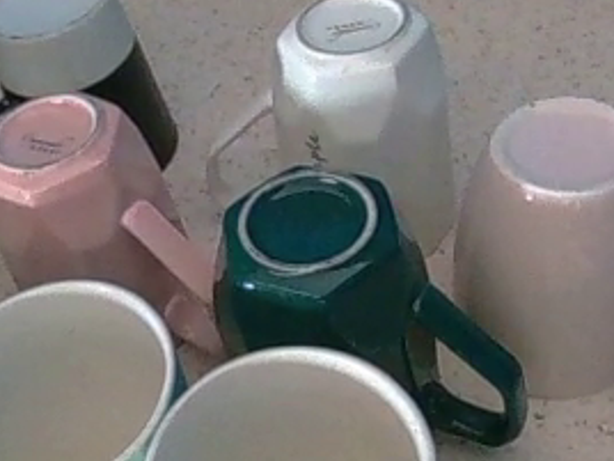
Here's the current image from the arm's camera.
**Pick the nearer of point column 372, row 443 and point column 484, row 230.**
point column 372, row 443

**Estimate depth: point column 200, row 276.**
36.3 centimetres

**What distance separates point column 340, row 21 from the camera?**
38.1 centimetres

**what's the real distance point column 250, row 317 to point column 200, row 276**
7.1 centimetres

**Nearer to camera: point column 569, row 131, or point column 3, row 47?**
point column 569, row 131

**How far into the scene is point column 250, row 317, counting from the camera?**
29.8 centimetres

